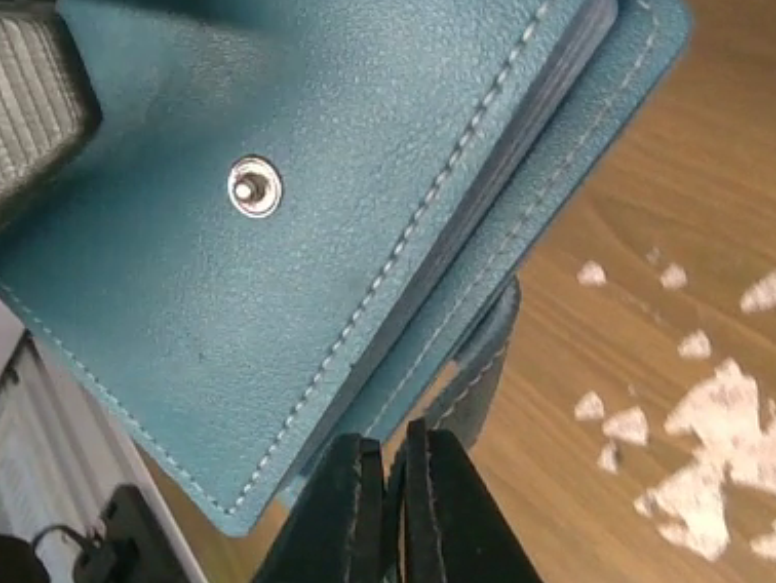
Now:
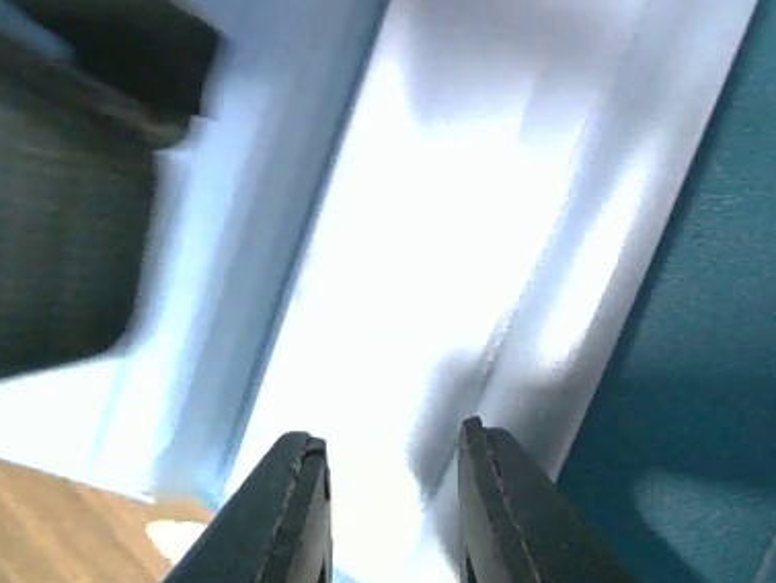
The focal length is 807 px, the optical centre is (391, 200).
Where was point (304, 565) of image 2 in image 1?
on the gripper
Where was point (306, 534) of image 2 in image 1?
on the gripper
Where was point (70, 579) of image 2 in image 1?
out of view
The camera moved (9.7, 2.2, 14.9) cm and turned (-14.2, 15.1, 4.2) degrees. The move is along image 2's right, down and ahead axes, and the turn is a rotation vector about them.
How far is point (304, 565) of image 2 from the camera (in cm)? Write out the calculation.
Same point in image 1: it moves with the camera, so can't triangulate
Depth by eye ≈ 8.0 cm
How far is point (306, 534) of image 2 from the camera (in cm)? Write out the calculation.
Same point in image 1: it moves with the camera, so can't triangulate
Depth by eye ≈ 7.9 cm
